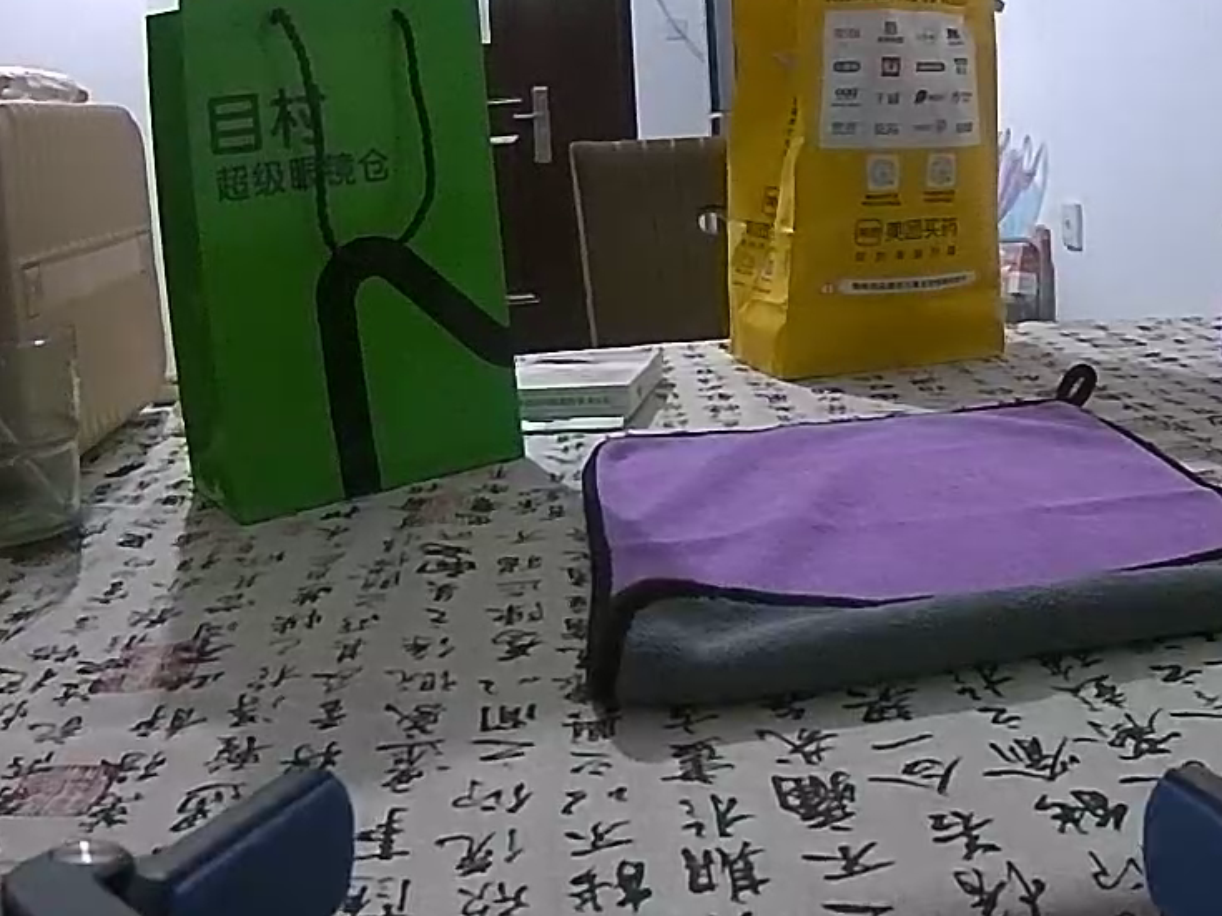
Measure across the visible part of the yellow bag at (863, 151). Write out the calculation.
Physical size ~ 19.3 cm
Edges: (728, 155), (994, 148)
Size in pixels = sqrt((994 - 728)**2 + (155 - 148)**2) = 266 px
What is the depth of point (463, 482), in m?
0.65
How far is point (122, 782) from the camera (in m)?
0.34
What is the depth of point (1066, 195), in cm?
231.2
